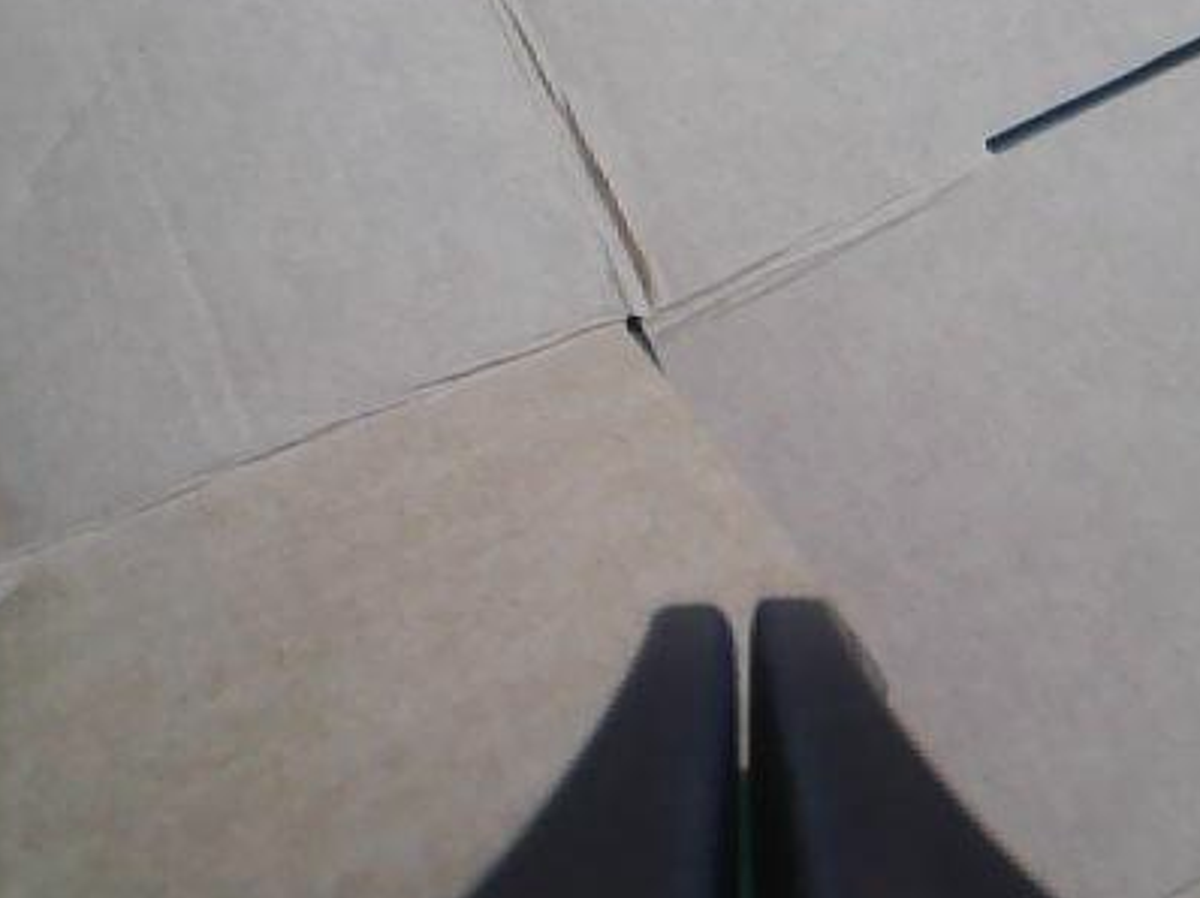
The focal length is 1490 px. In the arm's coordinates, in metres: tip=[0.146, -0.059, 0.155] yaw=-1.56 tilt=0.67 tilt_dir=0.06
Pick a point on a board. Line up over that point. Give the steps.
Board: at (984, 429)
Spot straight below the gripper: (772, 745)
Error right in the image ≈ 0.032 m
Error up in the image ≈ 0.043 m
Image right, in the arm's axes = (cos(yaw), sin(yaw)) = (cos(-1.56), sin(-1.56)) = (0.011, -1.000)
Image up, in the arm's axes = (-sin(yaw), cos(yaw)) = (1.000, 0.011)
Move = error right × image right + error up × image up = 0.032 × (0.011, -1.000) + 0.043 × (1.000, 0.011) = (0.043, -0.032) m
Target = tip + move = (0.146, -0.059) + (0.043, -0.032) = (0.189, -0.091) m
Length of the move = √(0.043² + (-0.032)²) = 0.054 m
Lined up before the move (within 0.02 m)? 0.054 ≥ 0.02, so no
